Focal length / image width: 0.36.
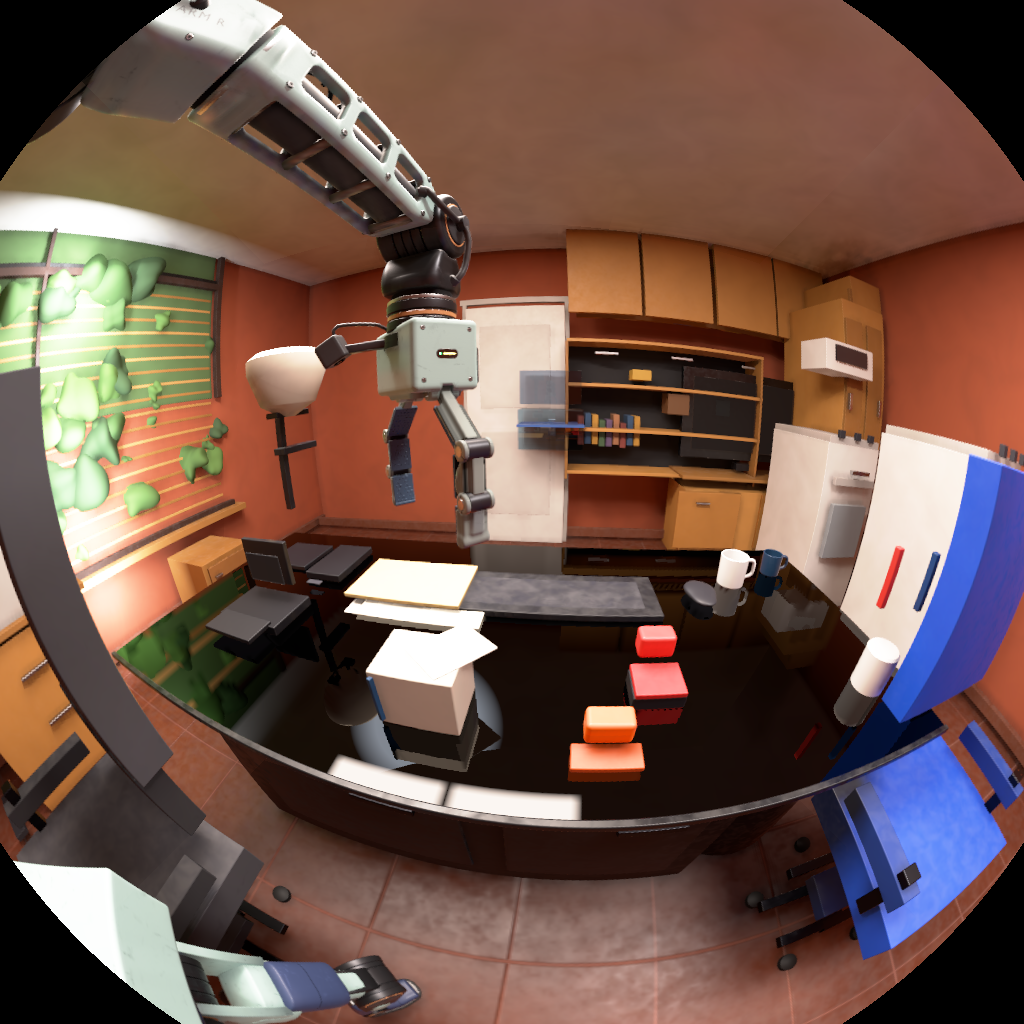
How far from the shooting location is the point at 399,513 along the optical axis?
12.178ft

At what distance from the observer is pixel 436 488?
11.717 feet

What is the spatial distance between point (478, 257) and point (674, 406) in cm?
220.6

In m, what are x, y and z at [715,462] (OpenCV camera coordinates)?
(1.782, -0.434, 2.861)

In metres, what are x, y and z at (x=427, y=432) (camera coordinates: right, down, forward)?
(-0.811, -0.763, 3.408)

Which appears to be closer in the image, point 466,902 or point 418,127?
point 466,902

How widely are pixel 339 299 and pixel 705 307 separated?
3463 mm

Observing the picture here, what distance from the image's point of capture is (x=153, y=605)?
1615 mm

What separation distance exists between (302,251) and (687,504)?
12.412ft

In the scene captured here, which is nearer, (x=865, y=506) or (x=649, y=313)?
(x=865, y=506)

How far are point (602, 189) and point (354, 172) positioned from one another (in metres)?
2.438

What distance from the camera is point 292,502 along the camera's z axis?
1.088 metres

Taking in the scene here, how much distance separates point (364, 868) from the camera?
69.4 cm

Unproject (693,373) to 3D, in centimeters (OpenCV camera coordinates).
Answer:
(141.5, -107.9, 248.4)

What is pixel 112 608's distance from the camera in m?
1.261

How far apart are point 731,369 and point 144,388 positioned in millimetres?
4487

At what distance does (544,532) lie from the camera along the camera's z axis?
325.1 cm

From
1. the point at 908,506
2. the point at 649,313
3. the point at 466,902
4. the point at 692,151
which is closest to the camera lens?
the point at 466,902

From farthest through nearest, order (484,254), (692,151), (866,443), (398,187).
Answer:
(484,254) → (866,443) → (692,151) → (398,187)

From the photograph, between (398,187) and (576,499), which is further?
(576,499)

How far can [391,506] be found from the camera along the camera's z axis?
3.700 m

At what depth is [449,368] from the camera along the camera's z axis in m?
0.273

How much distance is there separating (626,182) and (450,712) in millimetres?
2637
